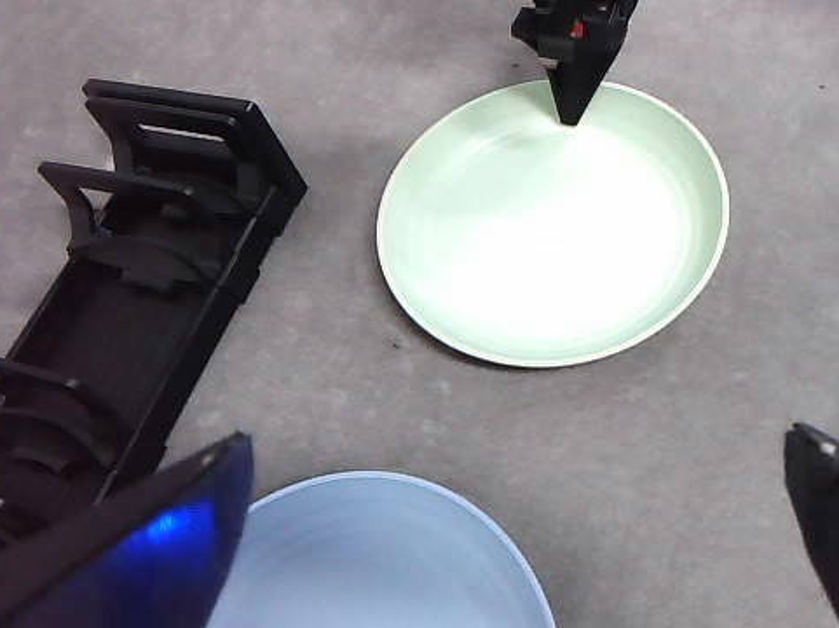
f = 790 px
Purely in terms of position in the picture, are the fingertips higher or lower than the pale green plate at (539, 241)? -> In the picture, the fingertips appear lower than the pale green plate at (539, 241).
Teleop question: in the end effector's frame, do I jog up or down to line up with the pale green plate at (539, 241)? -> Shift down.
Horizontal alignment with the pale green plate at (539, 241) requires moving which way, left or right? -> Right for the pale green plate at (539, 241).
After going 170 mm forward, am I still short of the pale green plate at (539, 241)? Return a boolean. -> true
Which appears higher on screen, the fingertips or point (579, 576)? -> The fingertips are higher in the picture.
